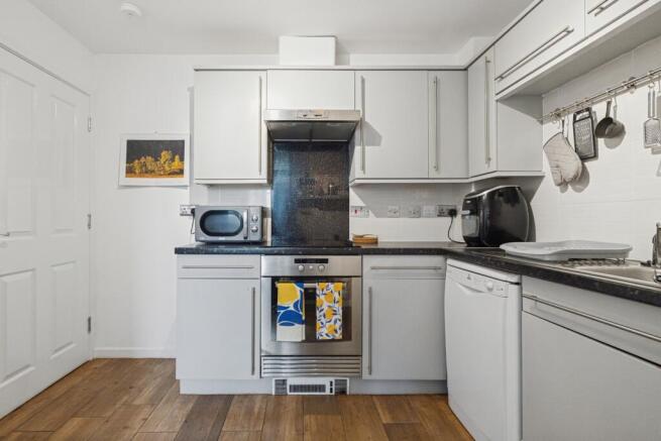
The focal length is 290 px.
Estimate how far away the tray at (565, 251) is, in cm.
129.5
